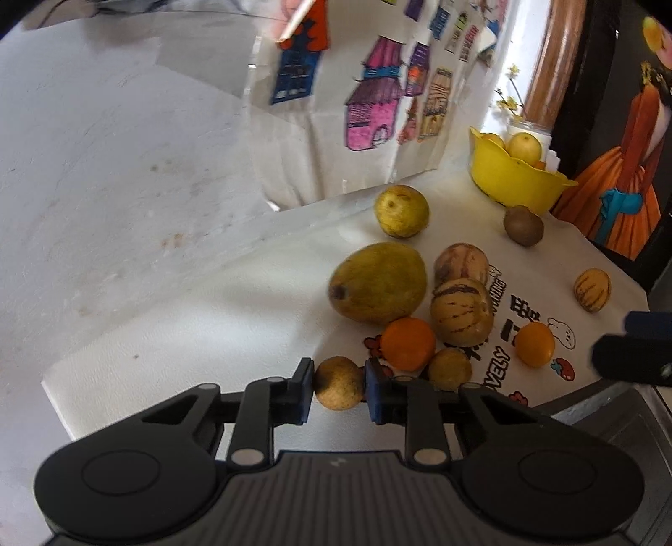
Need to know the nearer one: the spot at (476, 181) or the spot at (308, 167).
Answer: The spot at (308, 167)
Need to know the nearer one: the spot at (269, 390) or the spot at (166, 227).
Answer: The spot at (269, 390)
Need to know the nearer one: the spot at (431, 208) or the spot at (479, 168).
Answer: The spot at (431, 208)
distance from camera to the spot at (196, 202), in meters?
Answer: Approximately 0.175 meters
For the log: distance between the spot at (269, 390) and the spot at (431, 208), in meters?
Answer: Approximately 0.357 meters
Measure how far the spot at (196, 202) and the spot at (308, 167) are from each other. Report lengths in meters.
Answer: Approximately 0.083 meters
